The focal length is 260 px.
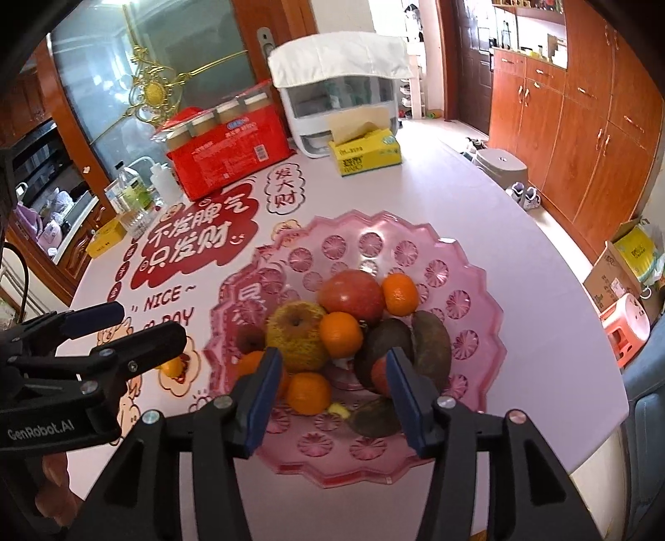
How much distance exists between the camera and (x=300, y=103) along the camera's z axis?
0.44 m

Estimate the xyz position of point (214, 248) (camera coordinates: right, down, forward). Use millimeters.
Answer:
(-217, -69, 425)

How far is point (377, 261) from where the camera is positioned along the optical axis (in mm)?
296

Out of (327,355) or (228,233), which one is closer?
(327,355)

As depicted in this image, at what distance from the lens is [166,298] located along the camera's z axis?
0.38 meters

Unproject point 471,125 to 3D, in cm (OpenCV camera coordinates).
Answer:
(163.6, -191.0, 223.1)

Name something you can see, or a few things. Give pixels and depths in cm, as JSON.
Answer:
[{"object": "white dispenser box", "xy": [341, 100], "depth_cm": 45.0}, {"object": "red apple", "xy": [353, 294], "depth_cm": 23.8}, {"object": "yellow tissue box", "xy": [366, 152], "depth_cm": 44.2}, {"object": "yellow-green apple", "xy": [297, 337], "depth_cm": 21.8}, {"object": "pink scalloped fruit bowl", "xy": [470, 266], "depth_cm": 22.5}]

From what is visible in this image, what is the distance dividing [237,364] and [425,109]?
346.7 cm

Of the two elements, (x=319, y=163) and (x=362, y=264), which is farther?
(x=319, y=163)

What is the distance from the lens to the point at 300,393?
7.82 inches

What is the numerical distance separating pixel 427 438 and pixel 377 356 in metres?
0.14

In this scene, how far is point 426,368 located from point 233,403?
6.07 inches

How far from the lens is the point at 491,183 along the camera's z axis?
40.3 centimetres

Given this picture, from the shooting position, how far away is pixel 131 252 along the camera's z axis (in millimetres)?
507

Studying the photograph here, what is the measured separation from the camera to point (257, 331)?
237 mm

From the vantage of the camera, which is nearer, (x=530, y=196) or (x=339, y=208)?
(x=339, y=208)

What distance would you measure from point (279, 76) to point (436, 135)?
2421 millimetres

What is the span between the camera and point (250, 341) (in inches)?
9.10
